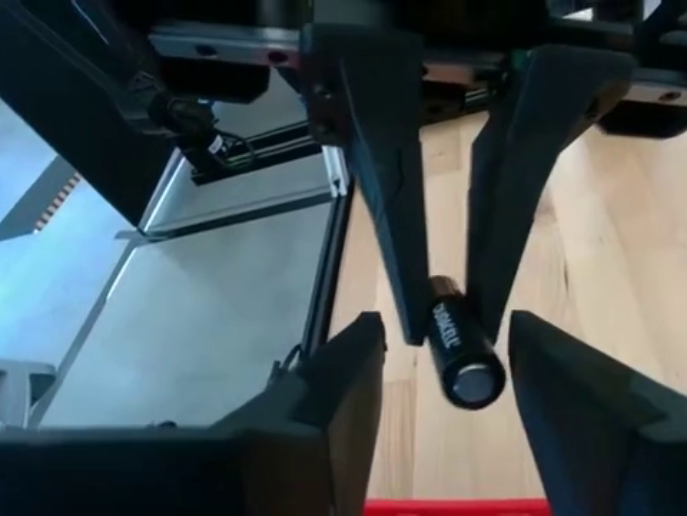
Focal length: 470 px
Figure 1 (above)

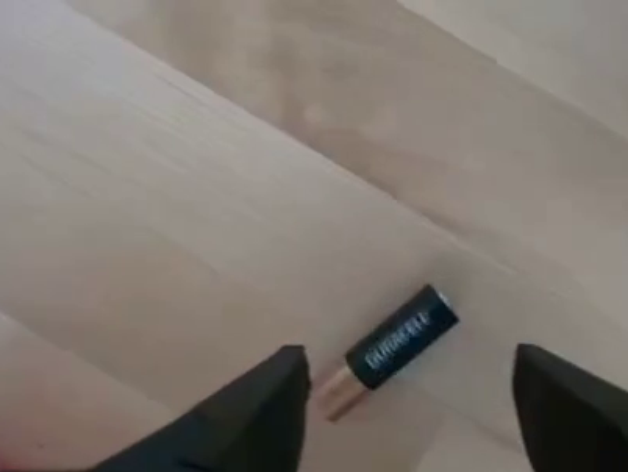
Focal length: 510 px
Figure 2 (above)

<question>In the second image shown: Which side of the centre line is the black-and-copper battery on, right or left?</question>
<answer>Right</answer>
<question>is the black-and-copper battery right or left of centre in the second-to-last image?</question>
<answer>Right</answer>
